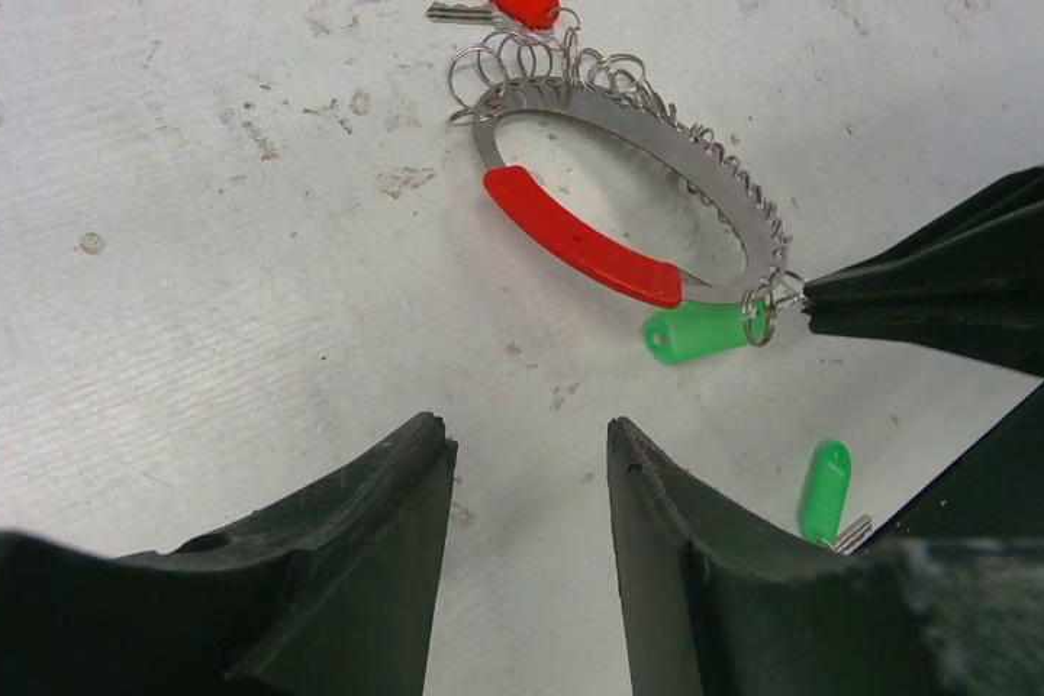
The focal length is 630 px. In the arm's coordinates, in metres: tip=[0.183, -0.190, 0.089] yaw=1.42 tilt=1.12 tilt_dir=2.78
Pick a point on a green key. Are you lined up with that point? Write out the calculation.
Green key: pixel (696, 329)
Going straight down, the gripper lands at: (444, 443)
Gap right in the picture ≈ 0.098 m
Gap up in the picture ≈ 0.047 m
Picture right, in the arm's axes = (cos(yaw), sin(yaw)) = (cos(1.42), sin(1.42)) = (0.150, 0.989)
Picture up, in the arm's axes = (-sin(yaw), cos(yaw)) = (-0.989, 0.150)
Move = gap right × picture right + gap up × picture up = 0.098 × (0.150, 0.989) + 0.047 × (-0.989, 0.150) = (-0.032, 0.104) m
Target = tip + move = (0.183, -0.190) + (-0.032, 0.104) = (0.151, -0.086) m
Distance to move = √((-0.032)² + 0.104²) = 0.109 m
Lined up (within 0.02 m)? 0.109 ≥ 0.02, so no
